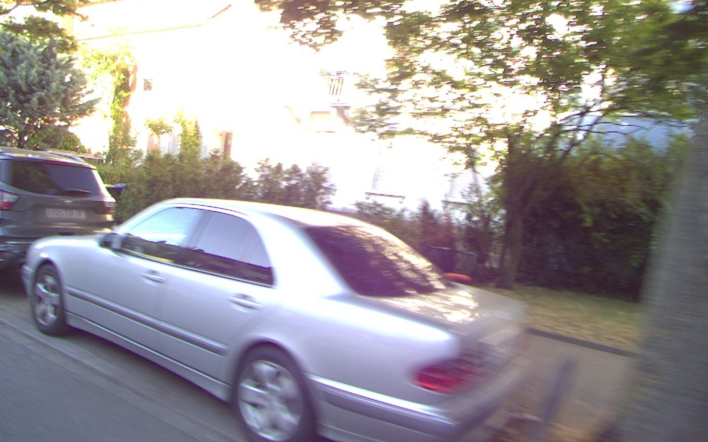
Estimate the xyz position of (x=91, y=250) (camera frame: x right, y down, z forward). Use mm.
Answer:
(-2254, 246, 4279)

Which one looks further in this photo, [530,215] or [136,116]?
[136,116]

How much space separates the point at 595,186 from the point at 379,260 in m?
8.91

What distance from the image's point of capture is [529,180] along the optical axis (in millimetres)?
9892

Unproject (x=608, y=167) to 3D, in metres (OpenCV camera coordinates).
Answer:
(4.73, -0.96, 9.75)

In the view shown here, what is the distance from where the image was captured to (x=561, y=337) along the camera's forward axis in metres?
7.14

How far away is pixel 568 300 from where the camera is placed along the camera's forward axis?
33.2 feet

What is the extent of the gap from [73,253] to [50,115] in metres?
14.2

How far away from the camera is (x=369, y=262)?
3439 mm

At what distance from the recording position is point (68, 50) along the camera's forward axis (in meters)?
11.5

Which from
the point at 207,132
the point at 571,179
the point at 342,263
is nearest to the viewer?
the point at 342,263

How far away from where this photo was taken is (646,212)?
34.0 feet

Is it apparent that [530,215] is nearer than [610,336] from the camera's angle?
No

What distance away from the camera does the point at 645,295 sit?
11.3 m

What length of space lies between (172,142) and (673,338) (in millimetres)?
23076

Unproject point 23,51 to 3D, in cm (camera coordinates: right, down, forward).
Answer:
(-1053, -519, 1558)

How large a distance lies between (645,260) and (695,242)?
887cm

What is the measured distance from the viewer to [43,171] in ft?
19.2

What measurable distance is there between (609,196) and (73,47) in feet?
40.0

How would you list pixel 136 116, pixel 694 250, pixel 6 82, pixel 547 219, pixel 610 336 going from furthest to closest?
pixel 136 116
pixel 6 82
pixel 547 219
pixel 610 336
pixel 694 250

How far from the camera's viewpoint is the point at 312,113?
18.5 m

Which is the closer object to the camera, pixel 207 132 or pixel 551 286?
pixel 551 286

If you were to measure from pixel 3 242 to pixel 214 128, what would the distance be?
1650cm
